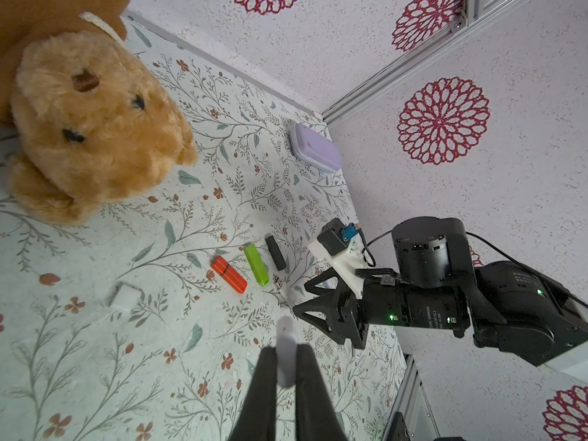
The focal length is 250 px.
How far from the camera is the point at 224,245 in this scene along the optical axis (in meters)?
0.321

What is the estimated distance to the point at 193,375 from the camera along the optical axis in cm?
24.6

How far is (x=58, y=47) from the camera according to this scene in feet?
0.493

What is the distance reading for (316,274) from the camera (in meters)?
0.455

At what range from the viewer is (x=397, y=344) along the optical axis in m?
0.690

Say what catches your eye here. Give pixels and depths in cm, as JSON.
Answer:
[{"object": "pale cap", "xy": [283, 327], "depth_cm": 9.7}]

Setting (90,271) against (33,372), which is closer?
(33,372)

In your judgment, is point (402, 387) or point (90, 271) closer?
point (90, 271)

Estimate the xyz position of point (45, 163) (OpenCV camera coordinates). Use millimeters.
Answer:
(-173, -37, 170)

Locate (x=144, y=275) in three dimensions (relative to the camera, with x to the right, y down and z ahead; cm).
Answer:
(-14.6, 5.0, 24.0)

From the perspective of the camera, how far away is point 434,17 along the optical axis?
22.62 inches

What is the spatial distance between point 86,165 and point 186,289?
14.5 centimetres

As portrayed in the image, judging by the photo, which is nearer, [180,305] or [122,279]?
[122,279]

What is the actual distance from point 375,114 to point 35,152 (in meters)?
0.778

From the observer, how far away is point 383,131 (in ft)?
2.474

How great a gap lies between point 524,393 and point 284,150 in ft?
2.640

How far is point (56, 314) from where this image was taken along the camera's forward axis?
0.186 meters

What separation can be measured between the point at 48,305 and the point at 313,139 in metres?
0.506
